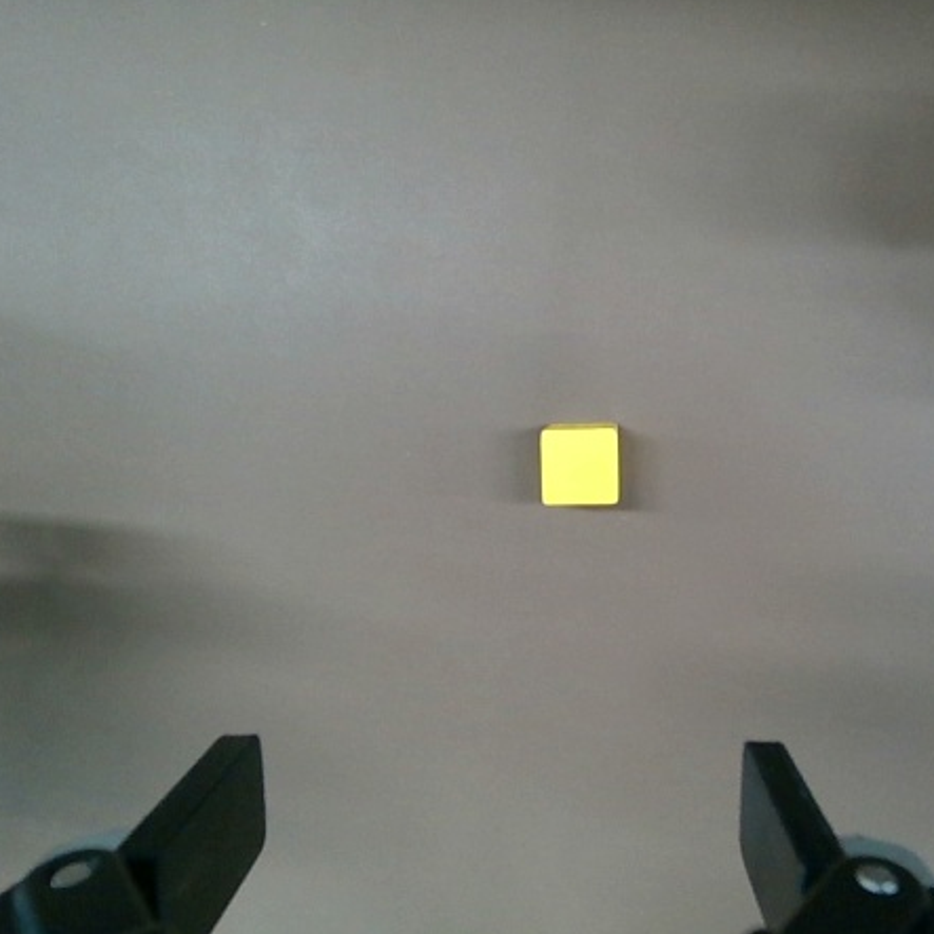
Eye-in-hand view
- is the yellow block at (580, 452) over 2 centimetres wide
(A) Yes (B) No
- A
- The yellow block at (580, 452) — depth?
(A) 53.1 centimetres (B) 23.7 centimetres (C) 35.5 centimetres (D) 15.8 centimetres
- A
